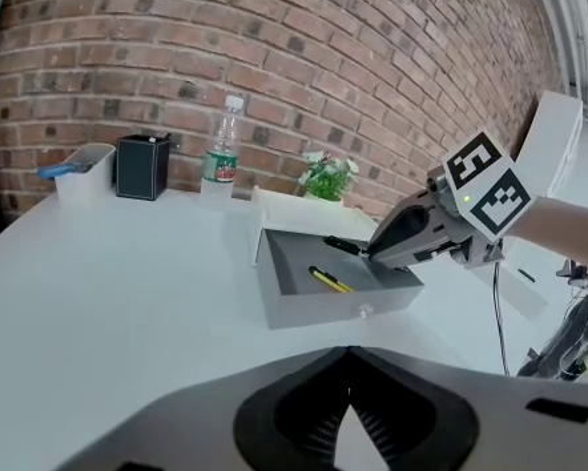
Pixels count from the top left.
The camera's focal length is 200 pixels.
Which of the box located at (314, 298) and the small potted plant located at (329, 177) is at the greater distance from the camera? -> The small potted plant
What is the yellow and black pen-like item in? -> It is in the open grey compartment.
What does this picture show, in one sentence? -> It shows a gripper with square markers holding a dark, slender item over an open compartment on a white table, with a brick wall behind.
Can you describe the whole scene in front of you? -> A white table stands by a brick wall, with a white container, a black box-shaped holder, a clear plastic bottle and a small potted plant towards the back. Near the middle is an open grey compartment with a yellow and black pen-like item inside. From the right, another gripper with black-and-white square markers reaches over the compartment, holding a dark pen-like item.
